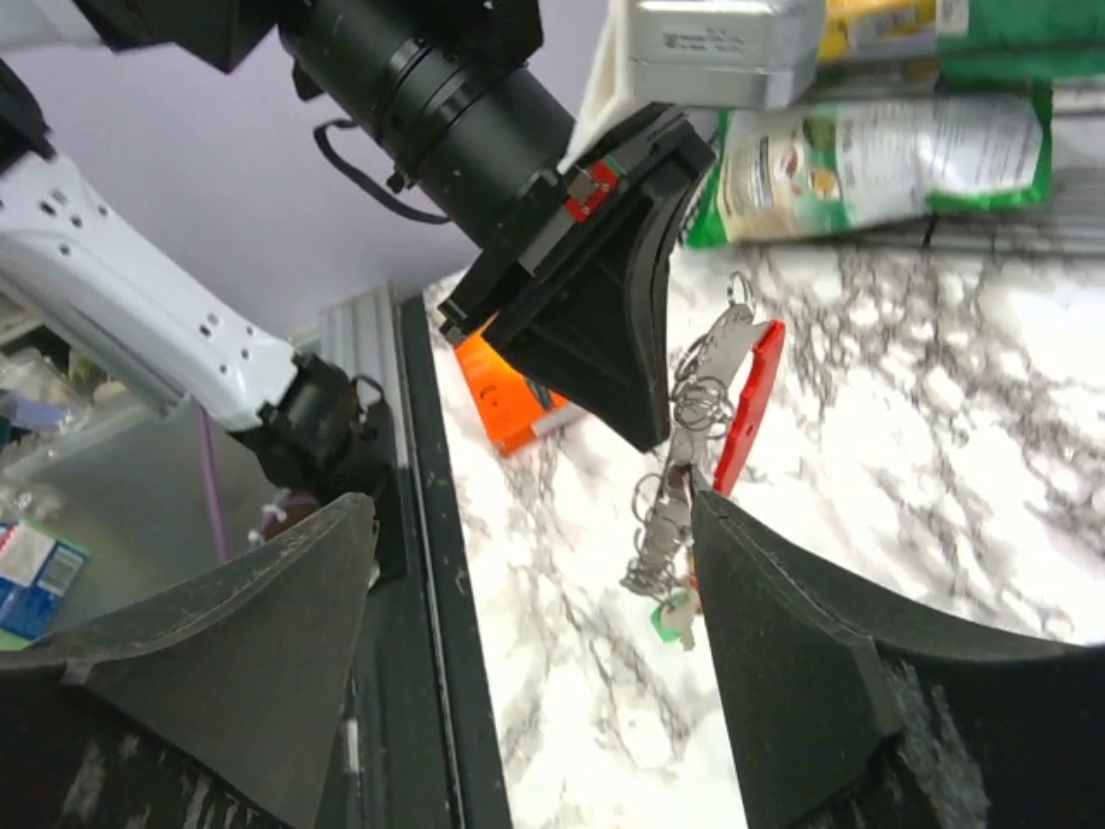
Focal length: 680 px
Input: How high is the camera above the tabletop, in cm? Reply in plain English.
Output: It's 42.7 centimetres up.
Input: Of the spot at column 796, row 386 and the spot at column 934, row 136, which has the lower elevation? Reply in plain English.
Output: It's the spot at column 796, row 386.
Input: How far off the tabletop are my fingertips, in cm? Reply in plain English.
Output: I'd estimate 30.7 centimetres.
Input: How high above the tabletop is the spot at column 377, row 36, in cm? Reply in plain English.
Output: It's 35.9 centimetres up.
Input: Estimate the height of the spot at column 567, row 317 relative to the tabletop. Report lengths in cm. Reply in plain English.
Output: Its height is 25.9 centimetres.
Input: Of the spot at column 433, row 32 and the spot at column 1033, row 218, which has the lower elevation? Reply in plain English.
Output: It's the spot at column 1033, row 218.
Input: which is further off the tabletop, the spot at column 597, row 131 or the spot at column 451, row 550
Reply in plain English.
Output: It's the spot at column 597, row 131.
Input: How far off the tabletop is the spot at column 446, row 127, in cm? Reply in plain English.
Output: It's 33.2 centimetres up.
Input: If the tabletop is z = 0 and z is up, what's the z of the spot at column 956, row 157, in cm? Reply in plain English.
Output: It's 8.8 centimetres up.
